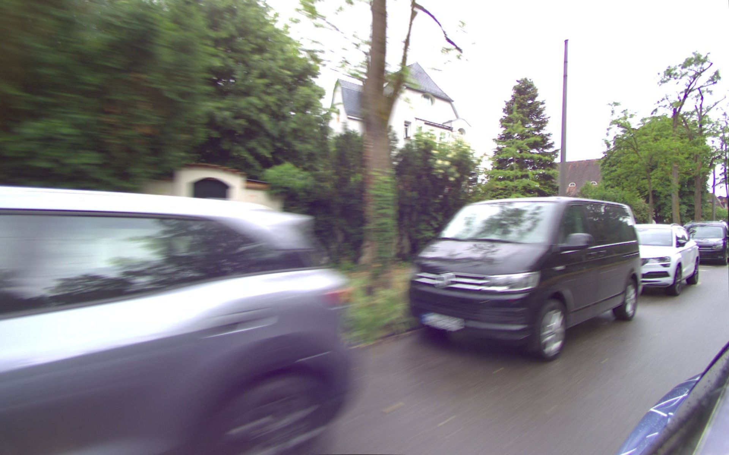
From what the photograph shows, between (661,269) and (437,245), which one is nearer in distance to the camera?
(437,245)

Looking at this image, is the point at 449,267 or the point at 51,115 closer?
the point at 449,267

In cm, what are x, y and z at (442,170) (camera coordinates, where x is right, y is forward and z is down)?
(254, 1151, -157)

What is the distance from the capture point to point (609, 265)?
5.46 m

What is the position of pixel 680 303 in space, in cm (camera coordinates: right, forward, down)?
(639, 751, 154)

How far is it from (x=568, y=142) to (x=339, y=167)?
14204 millimetres

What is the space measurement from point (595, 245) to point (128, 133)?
24.3ft

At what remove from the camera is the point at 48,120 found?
5.59m

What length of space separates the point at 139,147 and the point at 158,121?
552 mm

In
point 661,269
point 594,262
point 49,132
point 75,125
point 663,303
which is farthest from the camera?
point 661,269

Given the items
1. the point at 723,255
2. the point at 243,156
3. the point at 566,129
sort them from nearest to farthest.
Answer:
1. the point at 243,156
2. the point at 723,255
3. the point at 566,129

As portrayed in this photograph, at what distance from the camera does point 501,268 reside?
4.16 metres

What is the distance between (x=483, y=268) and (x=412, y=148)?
8126 millimetres

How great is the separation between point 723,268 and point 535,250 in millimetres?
14253

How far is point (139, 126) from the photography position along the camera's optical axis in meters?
7.10

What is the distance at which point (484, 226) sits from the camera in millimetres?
6345

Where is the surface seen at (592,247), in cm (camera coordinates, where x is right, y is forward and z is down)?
(319, 516, 31)

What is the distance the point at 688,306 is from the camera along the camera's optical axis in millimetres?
7157

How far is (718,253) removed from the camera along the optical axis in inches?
603

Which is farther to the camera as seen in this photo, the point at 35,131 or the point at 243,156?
the point at 243,156

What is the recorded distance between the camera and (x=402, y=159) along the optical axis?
11.0m

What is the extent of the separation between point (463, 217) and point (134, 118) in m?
5.69

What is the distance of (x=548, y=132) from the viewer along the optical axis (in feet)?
129
